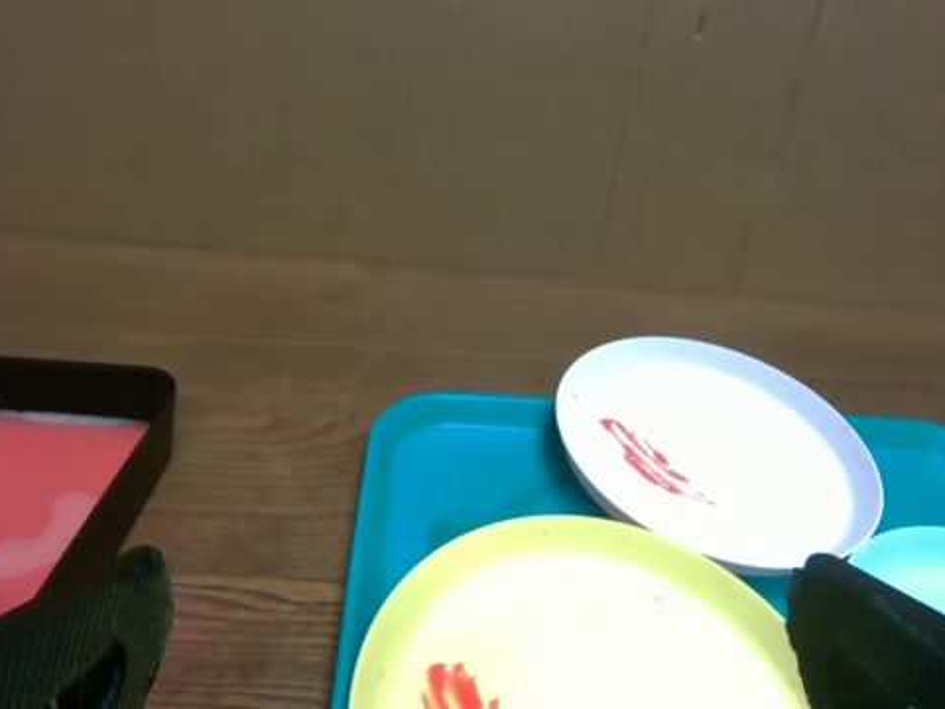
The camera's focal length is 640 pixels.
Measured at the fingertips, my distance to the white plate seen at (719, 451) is 33.3 cm.
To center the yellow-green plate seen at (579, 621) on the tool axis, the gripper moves 4.3 cm to the right and 15.7 cm down.
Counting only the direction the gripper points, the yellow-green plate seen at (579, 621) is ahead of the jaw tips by 13.2 cm.
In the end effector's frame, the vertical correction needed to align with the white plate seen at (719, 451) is 15.3 cm down.
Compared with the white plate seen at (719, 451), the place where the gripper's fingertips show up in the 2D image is lower.
